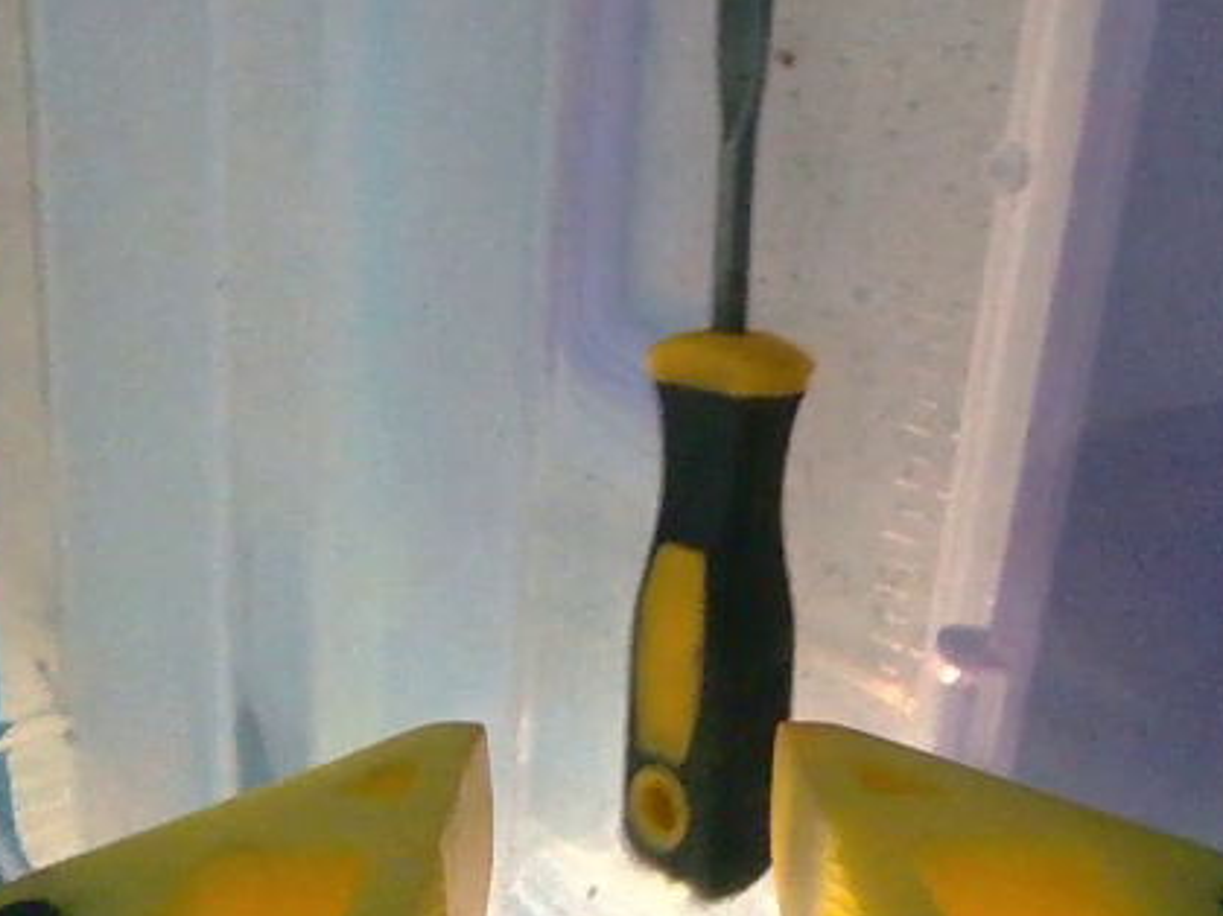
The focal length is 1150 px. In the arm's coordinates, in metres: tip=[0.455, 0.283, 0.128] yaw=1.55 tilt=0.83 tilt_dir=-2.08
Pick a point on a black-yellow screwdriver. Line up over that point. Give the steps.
Black-yellow screwdriver: at (699, 579)
Spot straight below the gripper: (1134, 526)
Offset right in the image ≈ -0.012 m
Offset up in the image ≈ 0.009 m, after correcting for the viewing angle (in raw pixels, the point is below the landing spot)
Image right, in the arm's axes = (cos(yaw), sin(yaw)) = (cos(1.55), sin(1.55)) = (0.021, 1.000)
Image up, in the arm's axes = (-sin(yaw), cos(yaw)) = (-1.000, 0.021)
Move = offset right × image right + offset up × image up = -0.012 × (0.021, 1.000) + 0.009 × (-1.000, 0.021) = (-0.009, -0.012) m
Target = tip + move = (0.455, 0.283) + (-0.009, -0.012) = (0.446, 0.271) m
Length of the move = √((-0.009)² + (-0.012)²) = 0.015 m
Already lined up (within 0.02 m)? 0.015 < 0.02, so yes
